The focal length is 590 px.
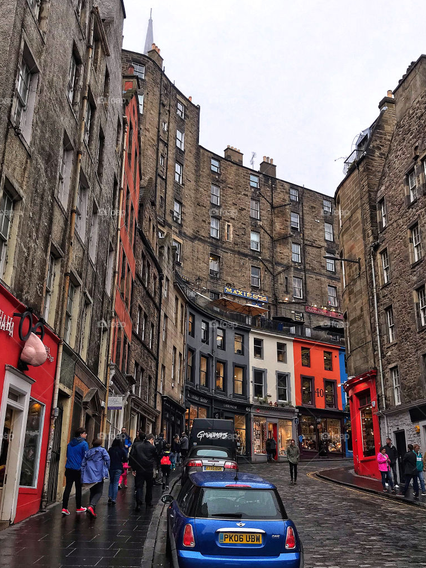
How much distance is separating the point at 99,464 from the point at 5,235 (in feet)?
17.0

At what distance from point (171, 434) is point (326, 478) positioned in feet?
44.0

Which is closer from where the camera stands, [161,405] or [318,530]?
[318,530]

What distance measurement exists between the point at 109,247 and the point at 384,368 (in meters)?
14.7

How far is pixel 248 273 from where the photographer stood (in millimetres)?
54176

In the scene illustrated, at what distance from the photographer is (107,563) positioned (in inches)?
321

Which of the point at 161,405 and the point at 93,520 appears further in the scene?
the point at 161,405

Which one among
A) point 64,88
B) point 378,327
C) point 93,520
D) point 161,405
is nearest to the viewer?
point 93,520

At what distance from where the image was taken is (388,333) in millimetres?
28339

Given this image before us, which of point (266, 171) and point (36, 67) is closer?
point (36, 67)

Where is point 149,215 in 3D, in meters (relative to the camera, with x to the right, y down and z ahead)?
(-3.80, -4.11, 35.30)

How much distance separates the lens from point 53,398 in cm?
1418

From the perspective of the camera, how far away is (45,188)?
13.7m

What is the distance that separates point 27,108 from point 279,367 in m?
38.7

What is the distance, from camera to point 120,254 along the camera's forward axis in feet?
80.5

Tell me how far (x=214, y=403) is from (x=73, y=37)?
31.7 metres

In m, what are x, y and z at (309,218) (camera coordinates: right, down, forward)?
(10.00, -6.74, 60.85)

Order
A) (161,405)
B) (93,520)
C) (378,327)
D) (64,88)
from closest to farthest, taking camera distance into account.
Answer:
(93,520)
(64,88)
(378,327)
(161,405)

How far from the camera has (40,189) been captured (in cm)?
1322

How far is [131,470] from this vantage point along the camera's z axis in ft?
82.3

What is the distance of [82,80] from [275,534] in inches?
589

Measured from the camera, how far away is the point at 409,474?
63.2 feet

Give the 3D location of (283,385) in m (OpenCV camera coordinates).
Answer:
(5.80, 8.37, 48.59)
